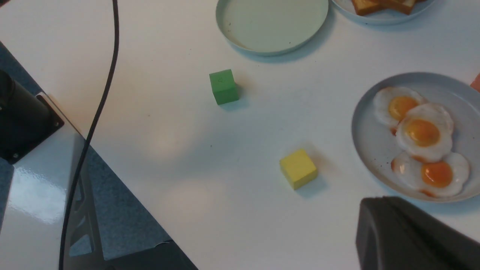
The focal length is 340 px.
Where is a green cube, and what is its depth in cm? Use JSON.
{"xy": [224, 86], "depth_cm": 49.1}
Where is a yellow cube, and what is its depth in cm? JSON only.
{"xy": [299, 168], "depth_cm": 42.6}
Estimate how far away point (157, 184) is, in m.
0.48
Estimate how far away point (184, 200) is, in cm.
46.4
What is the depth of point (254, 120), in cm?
50.2
